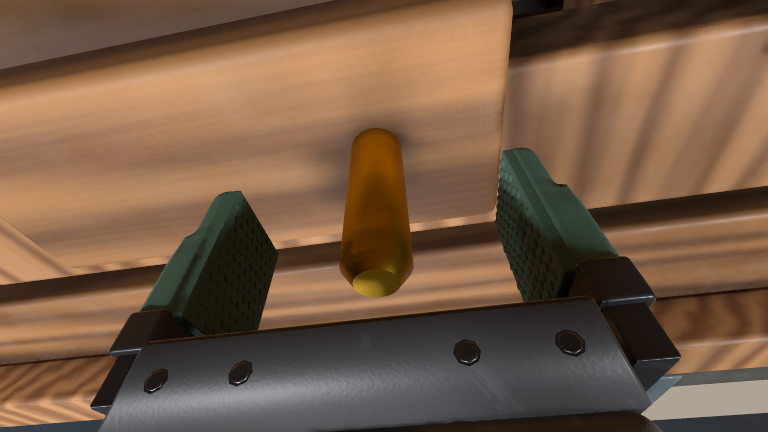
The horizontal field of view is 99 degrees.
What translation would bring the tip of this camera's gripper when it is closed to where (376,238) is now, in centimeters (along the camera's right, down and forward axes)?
(0.1, 1.0, -2.4)

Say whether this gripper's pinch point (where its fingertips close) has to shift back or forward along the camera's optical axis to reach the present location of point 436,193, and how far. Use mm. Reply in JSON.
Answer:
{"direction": "forward", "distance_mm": 58}

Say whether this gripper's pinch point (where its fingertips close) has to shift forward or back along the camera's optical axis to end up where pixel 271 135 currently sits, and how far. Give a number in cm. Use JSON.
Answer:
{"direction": "forward", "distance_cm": 3.1}

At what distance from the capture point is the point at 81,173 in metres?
0.18

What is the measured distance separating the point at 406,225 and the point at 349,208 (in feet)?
0.07

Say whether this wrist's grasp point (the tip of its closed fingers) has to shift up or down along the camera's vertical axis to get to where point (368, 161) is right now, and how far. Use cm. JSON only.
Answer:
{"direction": "up", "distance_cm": 2.0}

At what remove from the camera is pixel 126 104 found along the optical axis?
15.0 cm

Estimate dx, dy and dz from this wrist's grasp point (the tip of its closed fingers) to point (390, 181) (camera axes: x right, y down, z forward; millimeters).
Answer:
(6, -11, 0)

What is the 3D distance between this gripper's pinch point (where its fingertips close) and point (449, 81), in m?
0.07

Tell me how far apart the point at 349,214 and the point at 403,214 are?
0.066ft

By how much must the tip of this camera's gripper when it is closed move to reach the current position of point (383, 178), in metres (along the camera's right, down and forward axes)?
(0.003, -0.012, 0.000)

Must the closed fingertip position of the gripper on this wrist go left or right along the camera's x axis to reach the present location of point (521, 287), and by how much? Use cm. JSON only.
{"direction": "right", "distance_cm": 5.0}

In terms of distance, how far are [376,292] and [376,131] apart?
80mm

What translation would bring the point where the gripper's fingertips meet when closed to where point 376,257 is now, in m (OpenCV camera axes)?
(0.001, 0.016, -0.026)

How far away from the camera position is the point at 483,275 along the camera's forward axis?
0.34 meters

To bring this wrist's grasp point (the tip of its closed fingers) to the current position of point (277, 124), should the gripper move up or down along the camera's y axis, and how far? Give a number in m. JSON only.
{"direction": "up", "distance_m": 0.041}

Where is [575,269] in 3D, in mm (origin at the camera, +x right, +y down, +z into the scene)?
(44, 12, 76)

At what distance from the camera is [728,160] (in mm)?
250

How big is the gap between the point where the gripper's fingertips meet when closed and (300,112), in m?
0.06

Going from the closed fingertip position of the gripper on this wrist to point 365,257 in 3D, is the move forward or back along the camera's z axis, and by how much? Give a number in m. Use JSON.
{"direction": "back", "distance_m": 0.026}
